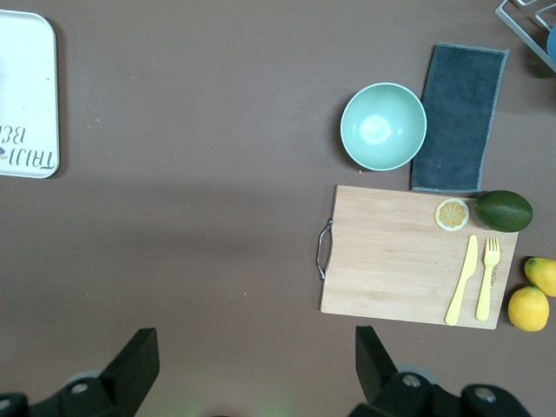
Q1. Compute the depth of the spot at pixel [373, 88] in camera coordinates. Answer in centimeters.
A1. 51.3 cm.

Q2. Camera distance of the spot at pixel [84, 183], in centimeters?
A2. 59.3 cm.

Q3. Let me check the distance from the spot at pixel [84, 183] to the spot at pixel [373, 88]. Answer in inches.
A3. 20.3 in.

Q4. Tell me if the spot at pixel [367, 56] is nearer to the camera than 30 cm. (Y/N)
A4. N.

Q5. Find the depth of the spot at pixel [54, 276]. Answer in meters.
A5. 0.625 m.

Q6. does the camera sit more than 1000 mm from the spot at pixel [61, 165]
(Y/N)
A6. N.

